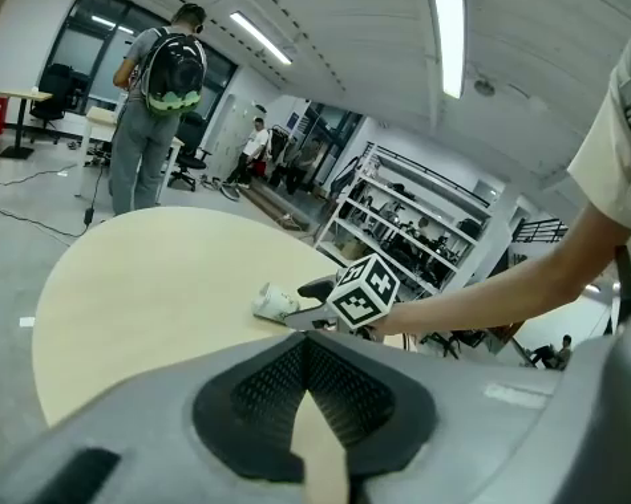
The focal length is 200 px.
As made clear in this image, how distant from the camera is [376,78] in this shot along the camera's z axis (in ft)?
7.686

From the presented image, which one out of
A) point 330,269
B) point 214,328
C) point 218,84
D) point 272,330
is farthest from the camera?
point 218,84

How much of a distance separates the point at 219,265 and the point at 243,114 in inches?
174.49

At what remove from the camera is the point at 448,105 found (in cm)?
201.5

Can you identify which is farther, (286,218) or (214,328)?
(286,218)

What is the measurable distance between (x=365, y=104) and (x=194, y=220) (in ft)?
12.846

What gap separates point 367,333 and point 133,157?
5.517 ft

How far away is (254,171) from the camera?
493.9 centimetres

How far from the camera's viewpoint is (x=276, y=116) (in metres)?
4.591

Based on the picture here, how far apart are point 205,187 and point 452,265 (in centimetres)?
393.6

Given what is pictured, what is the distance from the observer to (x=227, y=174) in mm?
4140

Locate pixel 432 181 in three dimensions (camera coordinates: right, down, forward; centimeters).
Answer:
(150.3, -88.7, 228.9)

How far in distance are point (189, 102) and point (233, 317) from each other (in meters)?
1.202

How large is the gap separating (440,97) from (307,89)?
308.0cm

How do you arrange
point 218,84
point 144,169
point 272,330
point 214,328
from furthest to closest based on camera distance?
point 218,84 > point 144,169 > point 272,330 > point 214,328

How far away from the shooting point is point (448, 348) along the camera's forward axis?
2249 millimetres

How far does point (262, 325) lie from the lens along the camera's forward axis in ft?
1.362

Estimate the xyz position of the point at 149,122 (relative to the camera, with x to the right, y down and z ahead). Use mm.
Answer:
(-1076, -837, 908)

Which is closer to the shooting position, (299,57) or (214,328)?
(214,328)

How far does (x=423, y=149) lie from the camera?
6.347 metres

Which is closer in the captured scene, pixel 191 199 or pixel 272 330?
pixel 272 330

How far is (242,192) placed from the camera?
3939 millimetres

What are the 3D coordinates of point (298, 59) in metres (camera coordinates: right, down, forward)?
(-0.256, -3.410, 2.645)
